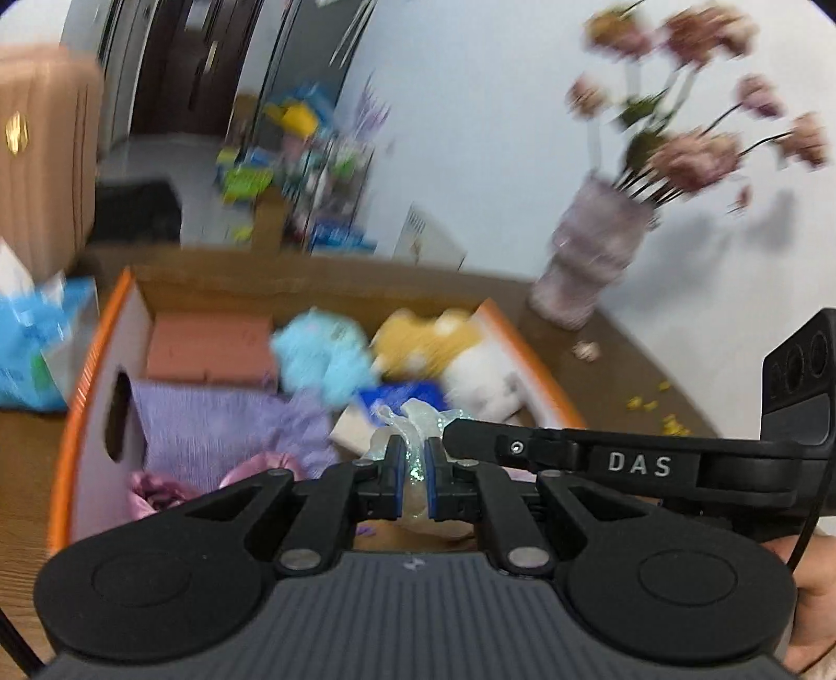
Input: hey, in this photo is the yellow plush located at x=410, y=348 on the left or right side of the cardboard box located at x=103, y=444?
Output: right
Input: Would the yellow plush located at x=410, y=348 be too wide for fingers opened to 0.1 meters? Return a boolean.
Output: False
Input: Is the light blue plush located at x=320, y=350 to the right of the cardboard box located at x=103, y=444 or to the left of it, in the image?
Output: right
